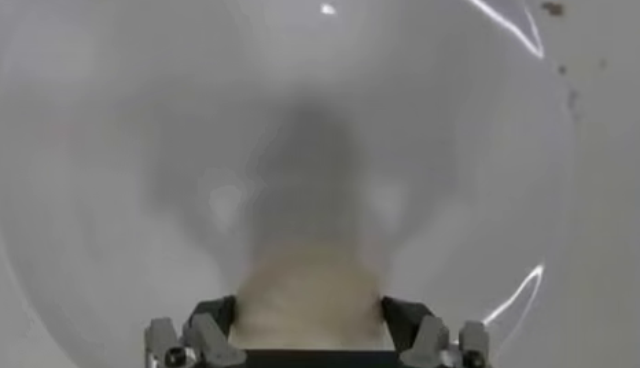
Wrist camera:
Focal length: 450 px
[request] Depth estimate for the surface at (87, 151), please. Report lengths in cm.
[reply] I'd estimate 24.2 cm.
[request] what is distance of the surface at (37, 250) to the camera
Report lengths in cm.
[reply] Close to 23.6 cm.
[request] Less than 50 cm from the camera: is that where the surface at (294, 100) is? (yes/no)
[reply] yes
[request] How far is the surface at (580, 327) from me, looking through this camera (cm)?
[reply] It's about 29.1 cm away.
